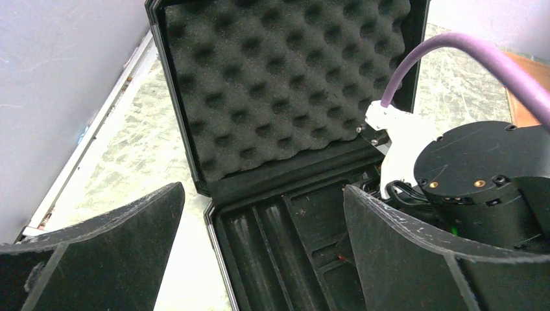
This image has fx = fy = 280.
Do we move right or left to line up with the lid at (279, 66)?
right
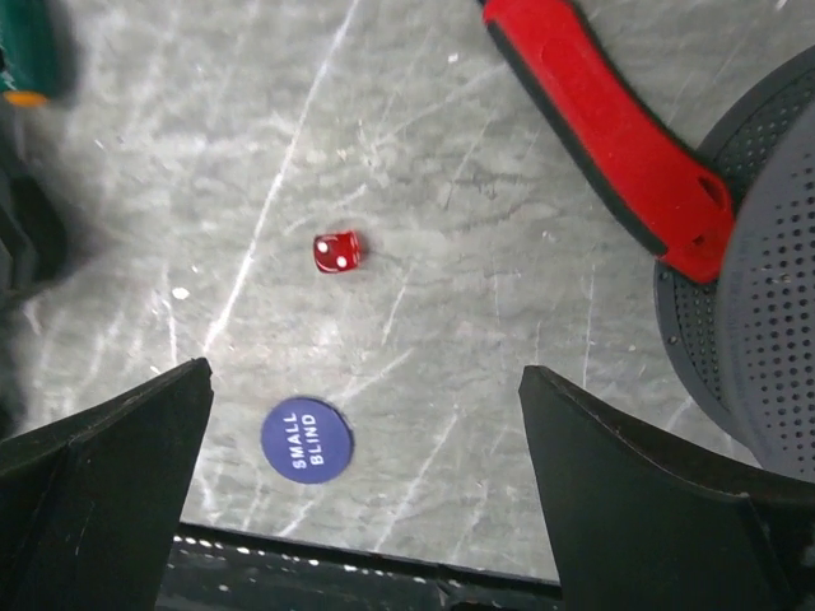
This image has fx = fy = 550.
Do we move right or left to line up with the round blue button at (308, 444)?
left
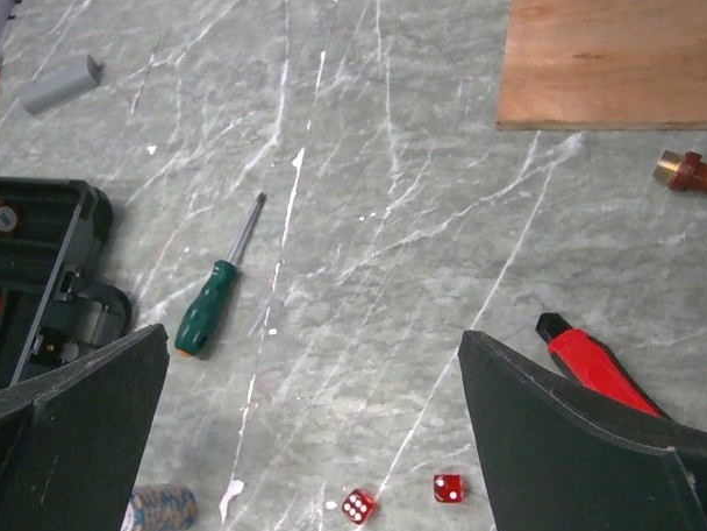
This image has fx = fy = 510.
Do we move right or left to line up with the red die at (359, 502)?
right
